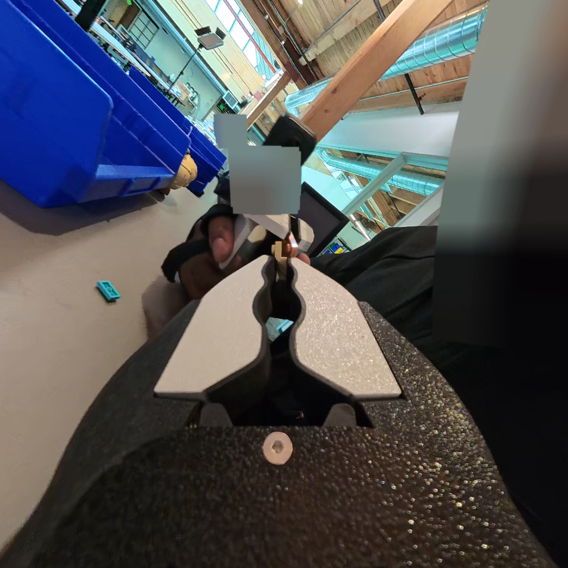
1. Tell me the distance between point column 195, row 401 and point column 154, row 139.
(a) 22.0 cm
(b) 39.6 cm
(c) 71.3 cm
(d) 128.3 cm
b
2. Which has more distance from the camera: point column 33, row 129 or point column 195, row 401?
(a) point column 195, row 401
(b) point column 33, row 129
b
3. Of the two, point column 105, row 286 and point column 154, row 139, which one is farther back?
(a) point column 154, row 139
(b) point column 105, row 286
a
